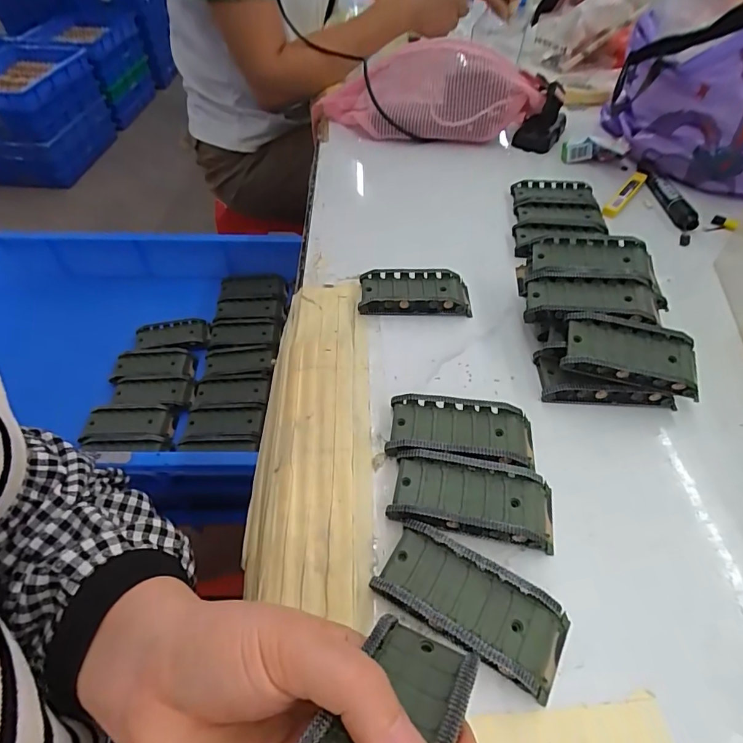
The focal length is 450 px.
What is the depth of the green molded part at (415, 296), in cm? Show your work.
Endpoints: (361, 290), (468, 293)
Actual size ≈ 9.6 cm
Apparent size = √((468 − 361)² + (293 − 290)²) = 107 px
Distance from the camera = focal length × actual size ÷ apparent size = 450 × 9.6 ÷ 107 = 40.4 cm
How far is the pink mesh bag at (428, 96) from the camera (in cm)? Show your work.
Endpoints: (317, 99), (541, 108)
Actual size ≈ 30.9 cm
Apparent size = √((541 − 317)² + (108 − 99)²) = 224 px
Distance from the camera = focal length × actual size ÷ apparent size = 450 × 30.9 ÷ 224 = 62.1 cm
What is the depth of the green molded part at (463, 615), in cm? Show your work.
Endpoints: (394, 548), (560, 661)
Actual size ≈ 10.6 cm
Apparent size = √((560 − 394)² + (661 − 548)²) = 201 px
Distance from the camera = focal length × actual size ÷ apparent size = 450 × 10.6 ÷ 201 = 23.7 cm
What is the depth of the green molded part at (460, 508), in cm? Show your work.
Endpoints: (396, 481), (551, 516)
Actual size ≈ 9.7 cm
Apparent size = √((551 − 396)² + (516 − 481)²) = 159 px
Distance from the camera = focal length × actual size ÷ apparent size = 450 × 9.7 ÷ 159 = 27.5 cm
